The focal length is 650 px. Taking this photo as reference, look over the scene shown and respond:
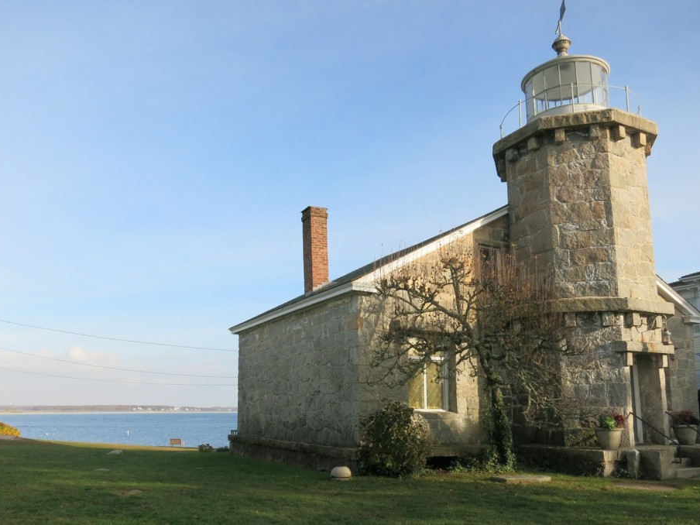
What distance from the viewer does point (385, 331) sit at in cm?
1258

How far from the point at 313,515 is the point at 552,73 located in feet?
37.8

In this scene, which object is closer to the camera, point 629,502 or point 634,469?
point 629,502

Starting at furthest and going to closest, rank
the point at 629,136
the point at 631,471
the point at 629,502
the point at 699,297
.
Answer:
the point at 699,297 → the point at 629,136 → the point at 631,471 → the point at 629,502

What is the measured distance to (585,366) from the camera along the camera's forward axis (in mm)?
12866

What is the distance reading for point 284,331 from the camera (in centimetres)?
1625

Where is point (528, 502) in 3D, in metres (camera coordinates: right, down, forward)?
(2.53, 3.42, 9.30)

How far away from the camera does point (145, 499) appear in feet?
30.6

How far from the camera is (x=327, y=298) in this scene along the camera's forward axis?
1363 centimetres

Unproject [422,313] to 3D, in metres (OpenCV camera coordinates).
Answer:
(1.41, 1.01, 12.75)

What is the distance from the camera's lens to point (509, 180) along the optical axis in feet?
49.8

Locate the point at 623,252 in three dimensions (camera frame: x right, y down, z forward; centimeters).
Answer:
(556, -20, 1336)

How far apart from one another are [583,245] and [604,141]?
7.39 ft

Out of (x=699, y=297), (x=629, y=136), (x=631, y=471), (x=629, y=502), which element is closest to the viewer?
(x=629, y=502)

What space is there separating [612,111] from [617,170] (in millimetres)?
1233

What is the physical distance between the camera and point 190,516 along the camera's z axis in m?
8.10

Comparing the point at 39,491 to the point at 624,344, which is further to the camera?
the point at 624,344

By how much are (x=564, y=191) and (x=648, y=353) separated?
3710 millimetres

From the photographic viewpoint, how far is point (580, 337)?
12974mm

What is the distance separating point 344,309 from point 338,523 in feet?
19.1

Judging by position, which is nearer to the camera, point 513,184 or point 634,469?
point 634,469

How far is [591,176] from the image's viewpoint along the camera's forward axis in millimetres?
13647

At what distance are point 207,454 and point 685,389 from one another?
1333 centimetres
